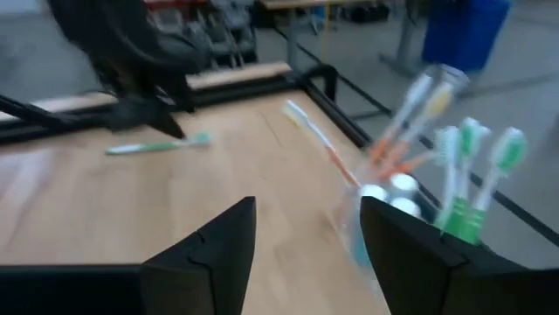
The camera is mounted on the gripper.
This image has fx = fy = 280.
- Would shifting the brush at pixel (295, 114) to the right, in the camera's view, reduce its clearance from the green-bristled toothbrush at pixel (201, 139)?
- No.
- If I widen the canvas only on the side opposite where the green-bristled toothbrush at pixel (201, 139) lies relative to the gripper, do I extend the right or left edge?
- Right.
